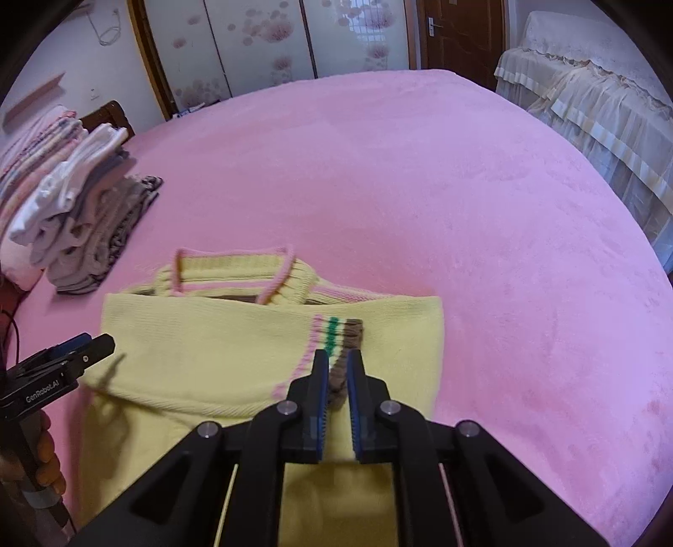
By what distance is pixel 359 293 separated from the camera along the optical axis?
0.624 ft

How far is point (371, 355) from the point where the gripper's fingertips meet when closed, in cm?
3.5

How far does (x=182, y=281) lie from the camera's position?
225mm

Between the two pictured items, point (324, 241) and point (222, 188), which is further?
point (222, 188)

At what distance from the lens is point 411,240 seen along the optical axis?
8.61 inches

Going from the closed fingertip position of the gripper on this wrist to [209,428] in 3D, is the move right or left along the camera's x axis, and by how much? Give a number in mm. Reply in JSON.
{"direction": "left", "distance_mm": 41}

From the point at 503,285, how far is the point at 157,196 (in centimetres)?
56.9

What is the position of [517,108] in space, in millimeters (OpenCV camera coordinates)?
(499, -505, 445)

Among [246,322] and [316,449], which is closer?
[316,449]

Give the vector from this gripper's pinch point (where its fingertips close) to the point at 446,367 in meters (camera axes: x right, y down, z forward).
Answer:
(0.070, 0.014, 0.024)

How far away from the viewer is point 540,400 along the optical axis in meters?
0.12

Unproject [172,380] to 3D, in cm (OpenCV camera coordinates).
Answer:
(-12.3, 6.7, 15.6)

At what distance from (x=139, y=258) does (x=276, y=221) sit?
0.733ft

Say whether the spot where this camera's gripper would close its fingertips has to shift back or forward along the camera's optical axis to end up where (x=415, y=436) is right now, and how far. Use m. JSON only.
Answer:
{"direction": "back", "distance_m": 0.065}

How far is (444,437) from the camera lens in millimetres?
66

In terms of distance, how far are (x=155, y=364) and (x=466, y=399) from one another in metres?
0.23

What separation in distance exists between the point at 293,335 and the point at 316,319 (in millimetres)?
19

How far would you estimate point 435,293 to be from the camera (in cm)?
18.5

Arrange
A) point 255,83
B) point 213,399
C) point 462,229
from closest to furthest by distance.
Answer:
point 213,399, point 462,229, point 255,83

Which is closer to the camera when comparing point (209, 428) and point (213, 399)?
point (209, 428)

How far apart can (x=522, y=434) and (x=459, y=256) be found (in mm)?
150

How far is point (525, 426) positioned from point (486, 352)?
62 millimetres

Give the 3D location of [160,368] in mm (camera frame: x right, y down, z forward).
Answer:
(-142, 63, 165)

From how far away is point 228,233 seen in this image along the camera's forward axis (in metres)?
0.27

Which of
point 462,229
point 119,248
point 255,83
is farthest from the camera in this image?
point 255,83

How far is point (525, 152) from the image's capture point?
295mm

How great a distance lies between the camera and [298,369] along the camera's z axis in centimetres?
15.6
